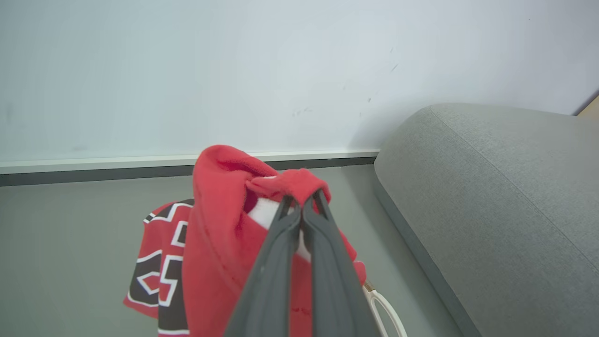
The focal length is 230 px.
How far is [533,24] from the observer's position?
22.30 inches

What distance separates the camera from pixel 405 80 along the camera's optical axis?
1.927ft

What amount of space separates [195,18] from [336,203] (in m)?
0.522

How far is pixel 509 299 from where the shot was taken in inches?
13.63

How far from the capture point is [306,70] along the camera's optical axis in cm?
49.3

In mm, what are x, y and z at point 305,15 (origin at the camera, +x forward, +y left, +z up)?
(416, -9, 303)

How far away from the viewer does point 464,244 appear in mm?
408

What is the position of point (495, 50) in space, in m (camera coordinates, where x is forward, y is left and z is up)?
(0.597, -0.537, 0.352)

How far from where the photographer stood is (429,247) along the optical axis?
0.474m

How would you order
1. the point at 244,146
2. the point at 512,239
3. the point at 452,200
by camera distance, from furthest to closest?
the point at 244,146
the point at 452,200
the point at 512,239

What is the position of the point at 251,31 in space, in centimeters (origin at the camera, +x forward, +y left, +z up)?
(40.9, 9.1, 26.8)

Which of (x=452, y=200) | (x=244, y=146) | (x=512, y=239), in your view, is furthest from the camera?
(x=244, y=146)

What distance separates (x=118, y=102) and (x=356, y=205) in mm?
616

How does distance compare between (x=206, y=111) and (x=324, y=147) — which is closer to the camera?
(x=206, y=111)

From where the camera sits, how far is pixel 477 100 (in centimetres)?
72.2

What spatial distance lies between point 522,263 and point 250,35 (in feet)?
1.953

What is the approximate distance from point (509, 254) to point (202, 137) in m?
0.637

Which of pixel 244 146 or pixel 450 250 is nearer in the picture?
pixel 450 250

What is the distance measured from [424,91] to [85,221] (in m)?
0.889

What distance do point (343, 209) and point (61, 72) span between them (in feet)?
2.178

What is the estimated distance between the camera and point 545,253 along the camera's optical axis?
316 millimetres

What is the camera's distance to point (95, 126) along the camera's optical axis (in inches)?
17.45
